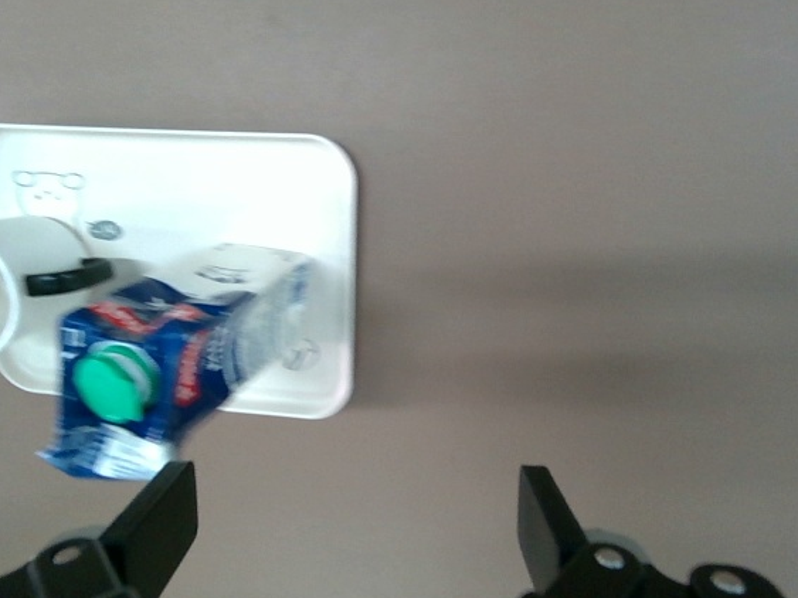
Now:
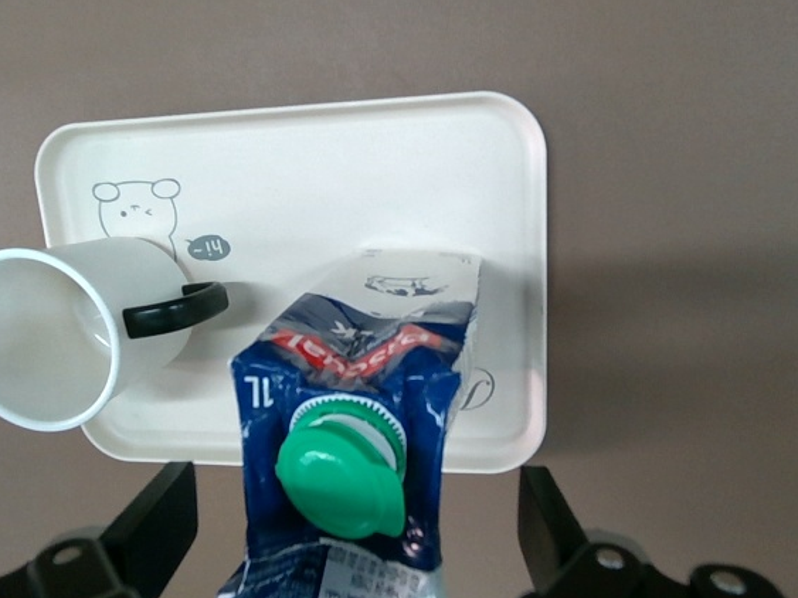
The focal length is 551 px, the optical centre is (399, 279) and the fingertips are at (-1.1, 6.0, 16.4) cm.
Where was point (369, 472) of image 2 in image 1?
[120, 385]
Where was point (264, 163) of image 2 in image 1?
[150, 170]
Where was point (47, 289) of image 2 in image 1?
out of view
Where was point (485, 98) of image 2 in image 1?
[311, 139]
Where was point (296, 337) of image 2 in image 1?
[111, 307]
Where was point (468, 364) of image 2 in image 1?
[261, 334]
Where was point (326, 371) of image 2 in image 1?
[122, 329]
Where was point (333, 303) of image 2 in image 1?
[162, 285]
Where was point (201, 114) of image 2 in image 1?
[100, 128]
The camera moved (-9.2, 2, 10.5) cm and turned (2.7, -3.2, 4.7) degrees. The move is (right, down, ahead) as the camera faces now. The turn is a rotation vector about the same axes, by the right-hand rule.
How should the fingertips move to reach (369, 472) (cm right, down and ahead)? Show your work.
Same point in image 1: (120, 385)
Lens distortion: small
Corrected for the turn = (120, 385) rotated by (-2.7, 3.2, -4.7) degrees = (165, 430)
Parallax in x = 165 - 369 = -204 px
Pixels from centre = 165 - 399 = -234 px
Depth = (focal length · move right - pixels from centre · move ahead) / parallax = (551 · (-9.2) - (-234) · 10.5) / (-204) = (-5069.2 - (-2457)) / (-204) = -2612.2 / (-204) = 12.8 cm
Right of the camera = (x - centre x) · depth / focal length = (369 - 399) · 12.8 / 551 = -0.7 cm
Down from the camera = (y - centre y) · depth / focal length = (472 - 279) · 12.8 / 551 = 4.5 cm
From the fingertips = (right, down, depth) - fingertips = (-0.7, 4.5, 12.8) - (-1.1, 6.0, 16.4) = (0.4, -1.5, -3.6) cm
Between the fingers? no
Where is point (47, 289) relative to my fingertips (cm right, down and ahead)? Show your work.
Same point in image 1: out of view, so can't triangulate
Depth by eye ≈ 32.3 cm
Right of the camera ≈ -20.9 cm
Down from the camera ≈ 0.6 cm
From the fingertips = (right, down, depth) - fingertips = (-20.9, 0.6, 32.3) - (-1.1, 6.0, 16.4) = (-19.8, -5.4, 15.9) cm
Between the fingers? no
